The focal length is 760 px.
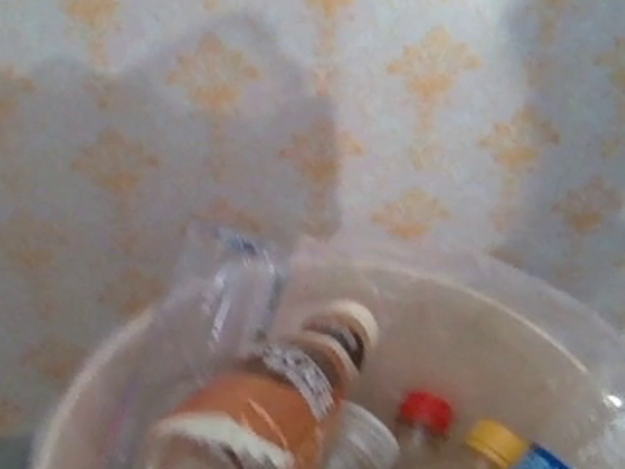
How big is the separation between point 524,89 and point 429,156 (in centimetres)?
7.7

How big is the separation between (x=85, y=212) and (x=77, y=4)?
15.1 cm

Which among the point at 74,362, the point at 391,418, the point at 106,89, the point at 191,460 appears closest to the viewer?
the point at 191,460

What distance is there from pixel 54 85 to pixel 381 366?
266 mm

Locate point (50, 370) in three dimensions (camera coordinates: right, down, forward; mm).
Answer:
(-221, 115, 623)

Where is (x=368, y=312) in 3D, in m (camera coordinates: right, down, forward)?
(0.029, 0.041, 0.401)

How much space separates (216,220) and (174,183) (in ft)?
0.15

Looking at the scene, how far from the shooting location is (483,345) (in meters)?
0.41

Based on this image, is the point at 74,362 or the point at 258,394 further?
the point at 74,362

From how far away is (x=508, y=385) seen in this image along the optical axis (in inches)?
15.64

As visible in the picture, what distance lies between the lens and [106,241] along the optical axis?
550mm

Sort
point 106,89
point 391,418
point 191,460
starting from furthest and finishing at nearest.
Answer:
point 106,89
point 391,418
point 191,460

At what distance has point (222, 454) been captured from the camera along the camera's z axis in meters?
0.26

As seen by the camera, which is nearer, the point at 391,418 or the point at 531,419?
the point at 531,419

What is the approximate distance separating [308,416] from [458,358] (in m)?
0.15

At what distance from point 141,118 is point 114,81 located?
3.0 cm

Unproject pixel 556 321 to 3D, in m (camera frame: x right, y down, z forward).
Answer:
(0.119, 0.043, 0.376)

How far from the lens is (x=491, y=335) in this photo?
15.78 inches

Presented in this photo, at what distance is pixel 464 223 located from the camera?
59.1 centimetres

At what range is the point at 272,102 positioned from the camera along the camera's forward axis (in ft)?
1.65

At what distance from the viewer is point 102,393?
0.36 m

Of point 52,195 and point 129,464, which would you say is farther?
point 52,195

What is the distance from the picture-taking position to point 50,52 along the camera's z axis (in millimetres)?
456
